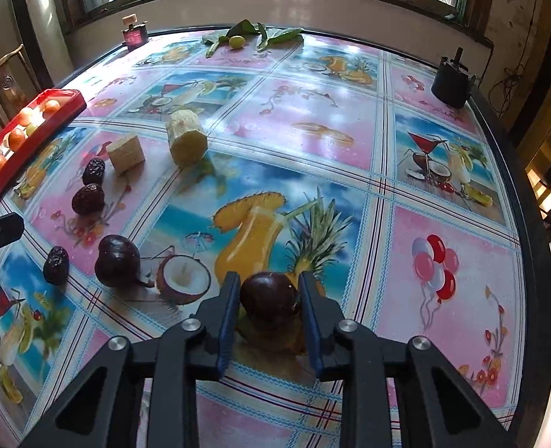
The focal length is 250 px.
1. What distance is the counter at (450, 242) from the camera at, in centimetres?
14.3 centimetres.
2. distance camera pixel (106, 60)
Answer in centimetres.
38.2 centimetres.
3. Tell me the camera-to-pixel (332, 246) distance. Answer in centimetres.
14.3 centimetres.
